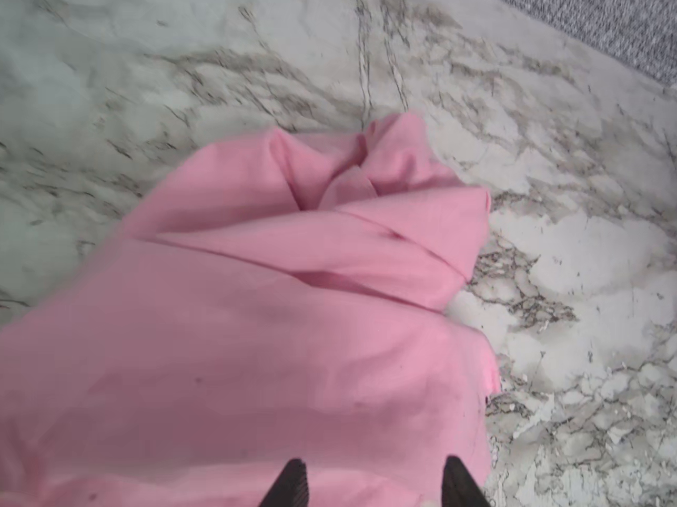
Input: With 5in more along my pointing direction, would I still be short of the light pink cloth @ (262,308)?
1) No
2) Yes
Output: 1
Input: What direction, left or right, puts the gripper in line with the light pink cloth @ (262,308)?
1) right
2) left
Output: 2
